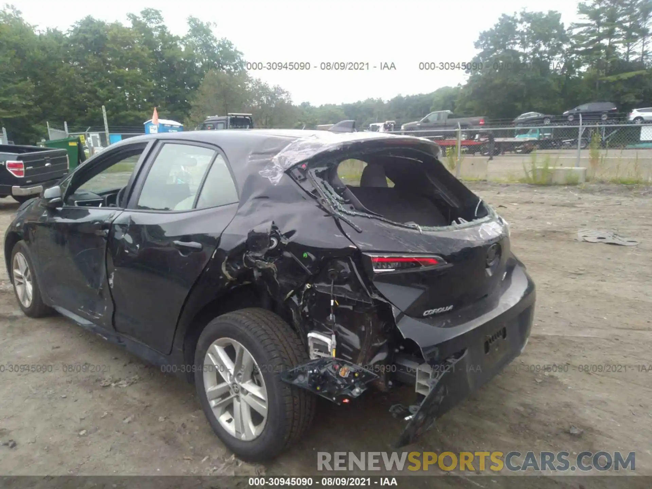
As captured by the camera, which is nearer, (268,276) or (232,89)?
(268,276)

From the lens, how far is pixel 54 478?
2521 millimetres

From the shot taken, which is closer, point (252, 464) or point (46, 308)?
point (252, 464)

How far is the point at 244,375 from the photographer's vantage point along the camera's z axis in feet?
8.42

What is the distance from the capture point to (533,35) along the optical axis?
46094 mm

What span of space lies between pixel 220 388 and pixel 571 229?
6675 millimetres

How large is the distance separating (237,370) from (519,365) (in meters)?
2.15

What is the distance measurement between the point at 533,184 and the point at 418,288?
11.7 meters

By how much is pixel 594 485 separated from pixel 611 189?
1055 centimetres

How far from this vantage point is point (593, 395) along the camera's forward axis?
3205 millimetres

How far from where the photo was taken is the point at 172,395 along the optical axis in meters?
3.30

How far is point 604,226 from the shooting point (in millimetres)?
7816

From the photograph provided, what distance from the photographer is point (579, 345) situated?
3883 mm

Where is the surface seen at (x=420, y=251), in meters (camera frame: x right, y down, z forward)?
(0.45, 0.03, 2.33)

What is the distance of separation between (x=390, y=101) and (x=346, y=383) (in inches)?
1656

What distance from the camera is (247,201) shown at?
2646mm

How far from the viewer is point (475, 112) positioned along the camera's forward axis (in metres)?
48.7

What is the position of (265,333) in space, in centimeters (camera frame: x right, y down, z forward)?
(-30, 44, 245)

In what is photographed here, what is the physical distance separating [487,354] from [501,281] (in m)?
0.52

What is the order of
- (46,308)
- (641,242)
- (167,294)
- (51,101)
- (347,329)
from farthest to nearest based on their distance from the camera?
(51,101) > (641,242) > (46,308) > (167,294) > (347,329)

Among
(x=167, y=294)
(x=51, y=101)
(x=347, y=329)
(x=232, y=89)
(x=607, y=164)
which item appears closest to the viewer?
(x=347, y=329)

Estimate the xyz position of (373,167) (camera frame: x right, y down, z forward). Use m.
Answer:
(0.32, -0.51, 3.29)

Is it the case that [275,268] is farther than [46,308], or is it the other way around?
[46,308]
